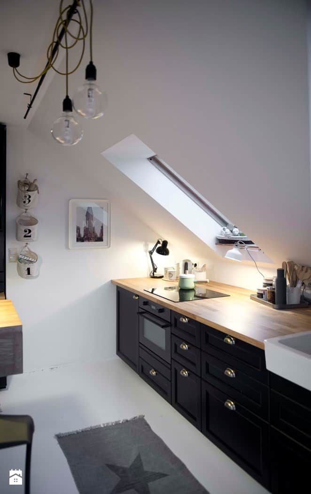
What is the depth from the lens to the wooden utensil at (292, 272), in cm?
252.0
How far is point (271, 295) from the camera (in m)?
2.566
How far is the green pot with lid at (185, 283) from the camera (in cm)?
320.9
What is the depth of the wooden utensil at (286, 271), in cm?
257.4
